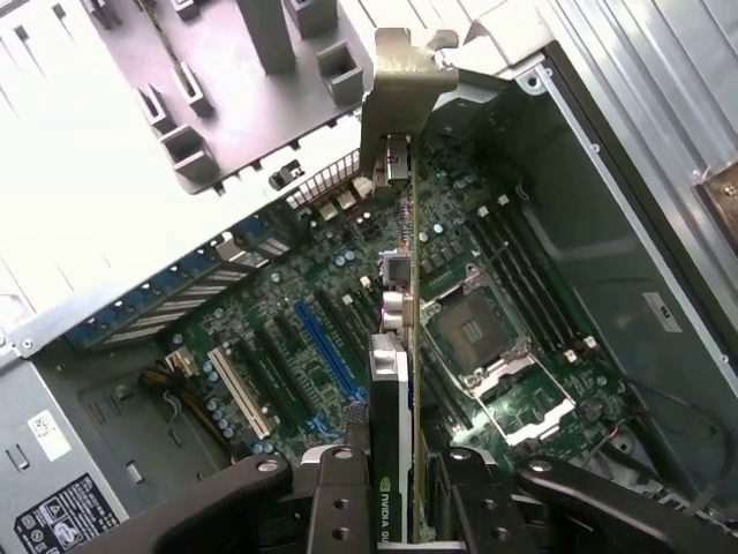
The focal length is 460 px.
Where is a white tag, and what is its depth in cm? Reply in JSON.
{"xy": [42, 424], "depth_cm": 24.6}
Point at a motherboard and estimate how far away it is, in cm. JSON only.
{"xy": [272, 354], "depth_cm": 38.8}
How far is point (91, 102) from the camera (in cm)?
41.4
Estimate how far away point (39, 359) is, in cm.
25.3
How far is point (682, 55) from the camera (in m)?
0.425
